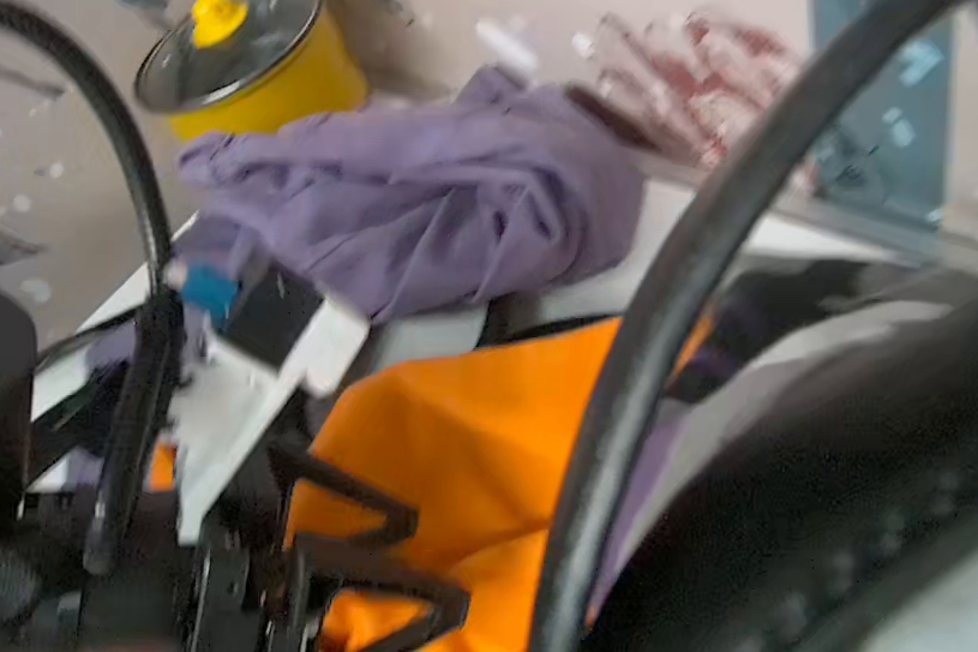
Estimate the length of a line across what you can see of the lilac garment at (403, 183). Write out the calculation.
Real size ≈ 12.7 cm
Edge pixels: (385, 108), (433, 309)
Size in pixels = √((433 − 385)² + (309 − 108)²) = 207 px
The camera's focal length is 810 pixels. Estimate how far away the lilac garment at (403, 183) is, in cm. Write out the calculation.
Distance from the camera = focal length × real size / size in pixels = 810 × 12.7 / 207 = 49.7 cm
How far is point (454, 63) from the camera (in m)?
0.760
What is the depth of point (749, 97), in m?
0.563
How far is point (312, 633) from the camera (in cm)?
27.5
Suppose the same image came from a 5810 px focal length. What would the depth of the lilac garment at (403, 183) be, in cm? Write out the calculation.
Distance from the camera = focal length × real size / size in pixels = 5810 × 12.7 / 207 = 356.5 cm
